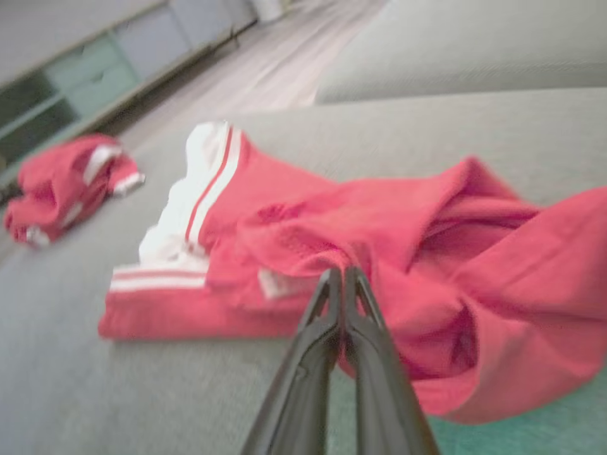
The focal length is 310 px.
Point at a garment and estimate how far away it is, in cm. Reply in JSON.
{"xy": [83, 171], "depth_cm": 37.2}
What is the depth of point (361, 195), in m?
0.173
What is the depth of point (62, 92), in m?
1.614
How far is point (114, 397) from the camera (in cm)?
20.0
